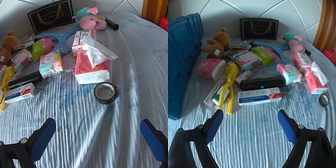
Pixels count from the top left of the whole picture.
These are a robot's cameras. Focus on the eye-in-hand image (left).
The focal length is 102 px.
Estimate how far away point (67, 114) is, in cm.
24.0
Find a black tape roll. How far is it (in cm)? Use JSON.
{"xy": [105, 92], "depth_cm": 26.5}
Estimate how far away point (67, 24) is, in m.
0.540
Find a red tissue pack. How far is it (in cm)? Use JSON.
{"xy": [90, 68], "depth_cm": 24.7}
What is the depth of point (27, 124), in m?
0.225
